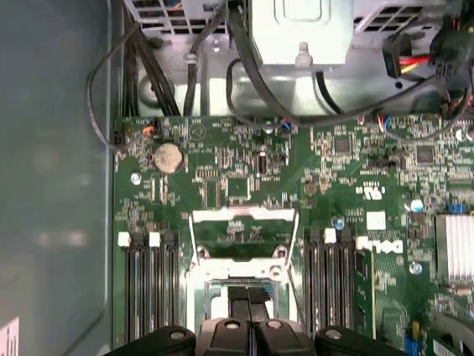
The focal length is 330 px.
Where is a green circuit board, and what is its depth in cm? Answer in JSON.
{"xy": [345, 175], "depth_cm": 23.3}
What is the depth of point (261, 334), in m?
0.10
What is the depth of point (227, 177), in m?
0.24
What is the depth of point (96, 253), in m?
0.21
